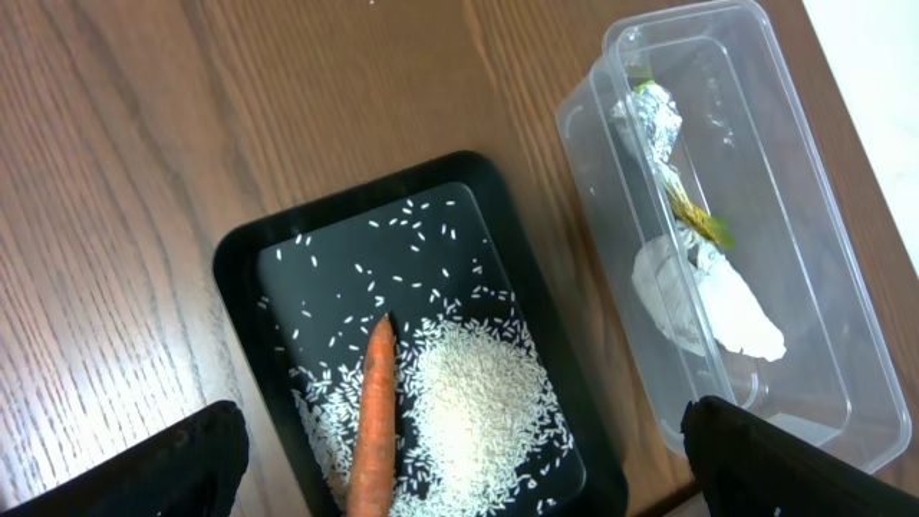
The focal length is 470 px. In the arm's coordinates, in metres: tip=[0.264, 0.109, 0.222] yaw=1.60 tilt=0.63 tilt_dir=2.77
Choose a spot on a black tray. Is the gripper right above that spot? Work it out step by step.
Black tray: at (323, 289)
Spot straight below the gripper: (367, 349)
Gap right in the picture ≈ -0.029 m
Gap up in the picture ≈ 0.039 m
Picture right, in the arm's axes = (cos(yaw), sin(yaw)) = (cos(1.60), sin(1.60)) = (-0.029, 1.000)
Picture up, in the arm's axes = (-sin(yaw), cos(yaw)) = (-1.000, -0.029)
Move = gap right × picture right + gap up × picture up = -0.029 × (-0.029, 1.000) + 0.039 × (-1.000, -0.029) = (-0.038, -0.030) m
New position = tip + move = (0.264, 0.109) + (-0.038, -0.030) = (0.226, 0.079) m
Length of the move = √((-0.038)² + (-0.030)²) = 0.048 m
Lined up (within 0.02 m)? 0.048 ≥ 0.02, so no
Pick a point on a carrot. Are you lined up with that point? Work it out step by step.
Carrot: at (375, 454)
Spot straight below the gripper: (367, 349)
Gap right in the picture ≈ 0.006 m
Gap up in the picture ≈ -0.063 m
Picture right, in the arm's axes = (cos(yaw), sin(yaw)) = (cos(1.60), sin(1.60)) = (-0.029, 1.000)
Picture up, in the arm's axes = (-sin(yaw), cos(yaw)) = (-1.000, -0.029)
Move = gap right × picture right + gap up × picture up = 0.006 × (-0.029, 1.000) + (-0.063) × (-1.000, -0.029) = (0.063, 0.008) m
New position = tip + move = (0.264, 0.109) + (0.063, 0.008) = (0.327, 0.117) m
Length of the move = √(0.063² + 0.008²) = 0.064 m
Lined up (within 0.02 m)? 0.064 ≥ 0.02, so no
